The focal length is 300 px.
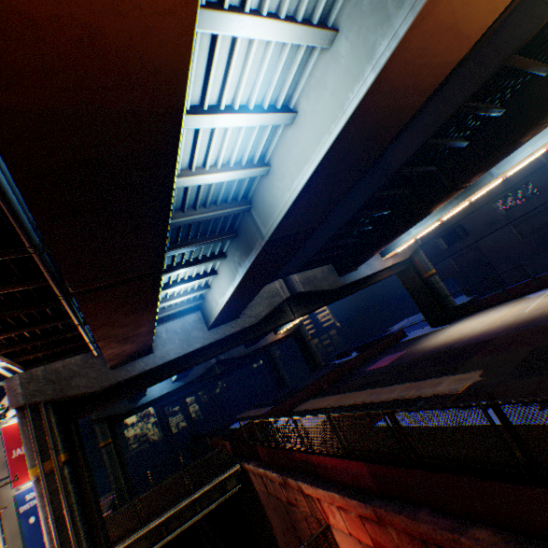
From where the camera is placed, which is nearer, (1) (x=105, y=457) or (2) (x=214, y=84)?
(2) (x=214, y=84)

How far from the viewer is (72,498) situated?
1352cm

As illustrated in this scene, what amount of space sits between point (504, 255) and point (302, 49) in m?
36.3

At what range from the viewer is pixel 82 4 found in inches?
98.7

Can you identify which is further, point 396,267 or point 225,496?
point 396,267

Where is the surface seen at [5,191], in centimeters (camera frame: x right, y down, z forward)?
(-395, -121, 430)

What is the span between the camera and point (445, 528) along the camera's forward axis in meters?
5.91

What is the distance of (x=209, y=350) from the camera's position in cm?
1917

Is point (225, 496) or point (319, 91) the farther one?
point (225, 496)

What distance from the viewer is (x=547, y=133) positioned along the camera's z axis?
612 inches

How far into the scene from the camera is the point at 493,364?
12.8 meters

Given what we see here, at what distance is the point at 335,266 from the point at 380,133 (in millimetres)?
17329

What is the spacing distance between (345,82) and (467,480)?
7.69 metres

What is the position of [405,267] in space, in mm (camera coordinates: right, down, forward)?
(12854, -673, 29382)

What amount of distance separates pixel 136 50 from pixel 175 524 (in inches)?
893

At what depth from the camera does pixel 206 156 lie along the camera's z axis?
282 inches

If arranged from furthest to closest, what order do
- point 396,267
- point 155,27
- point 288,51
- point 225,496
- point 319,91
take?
point 396,267 → point 225,496 → point 319,91 → point 288,51 → point 155,27

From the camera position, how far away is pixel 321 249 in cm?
2126

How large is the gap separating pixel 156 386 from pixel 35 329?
104ft

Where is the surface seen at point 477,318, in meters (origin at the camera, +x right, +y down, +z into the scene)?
(15.65, 3.42, 23.30)

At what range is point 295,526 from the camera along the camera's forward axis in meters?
13.7

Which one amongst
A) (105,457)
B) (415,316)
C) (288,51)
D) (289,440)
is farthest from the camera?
(415,316)

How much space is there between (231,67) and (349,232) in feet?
52.2
